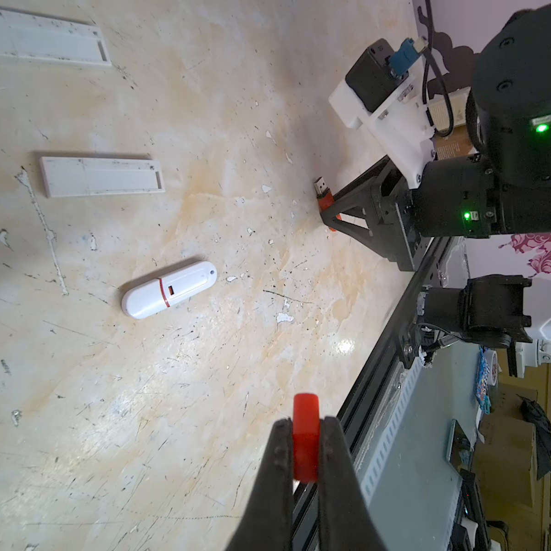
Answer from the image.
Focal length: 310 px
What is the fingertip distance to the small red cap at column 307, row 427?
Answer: It measures 1 cm.
